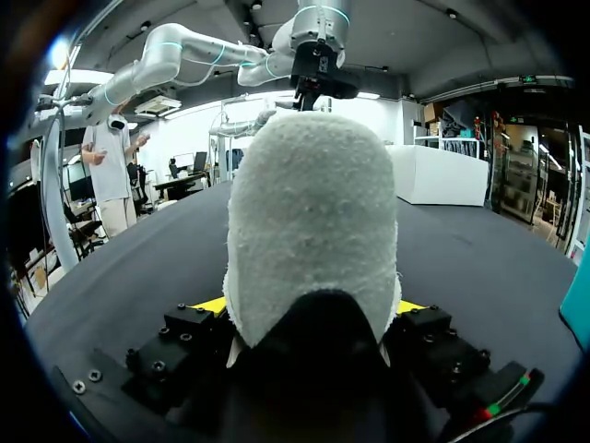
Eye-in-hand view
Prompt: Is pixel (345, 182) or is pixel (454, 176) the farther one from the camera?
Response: pixel (454, 176)

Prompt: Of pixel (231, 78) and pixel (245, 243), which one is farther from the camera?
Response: pixel (231, 78)

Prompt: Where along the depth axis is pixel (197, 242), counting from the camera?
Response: 24.3 centimeters

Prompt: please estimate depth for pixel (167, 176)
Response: 409.5 centimeters

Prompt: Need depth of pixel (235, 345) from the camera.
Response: 7.7 centimeters

